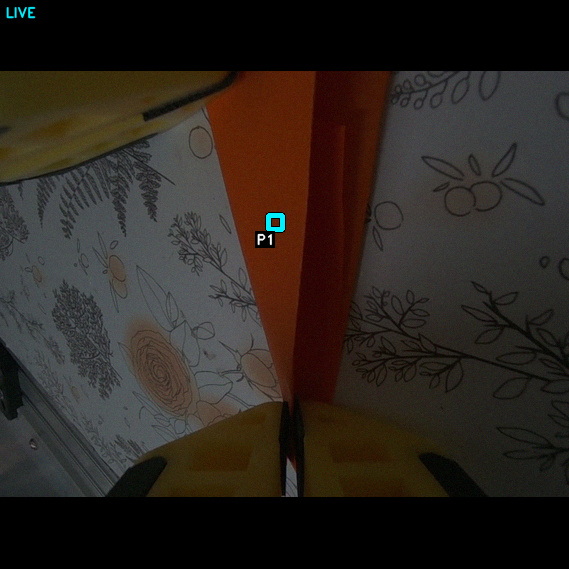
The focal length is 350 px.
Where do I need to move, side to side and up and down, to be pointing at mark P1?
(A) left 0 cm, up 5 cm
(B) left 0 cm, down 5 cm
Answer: A
